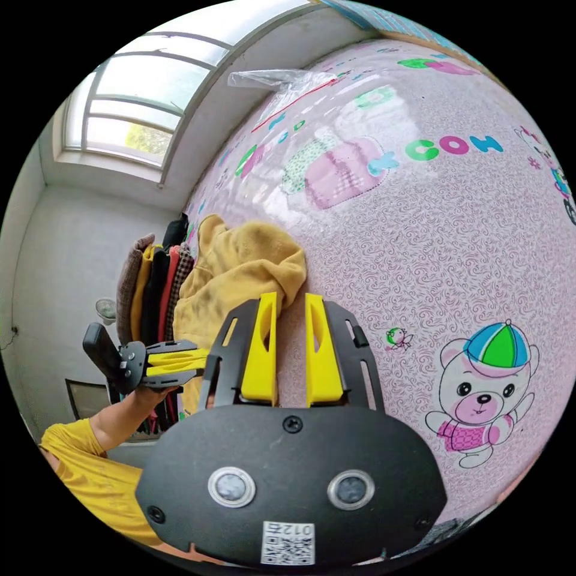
The distance from the camera to pixel (242, 198) is 477 mm.
Pixel (280, 252) lies at roughly 259 mm from the camera.
From the camera's viewpoint, the closer of pixel (176, 233) and pixel (413, 250) is pixel (413, 250).
Measured from the camera, the closer of pixel (144, 230) and pixel (393, 369) is pixel (393, 369).
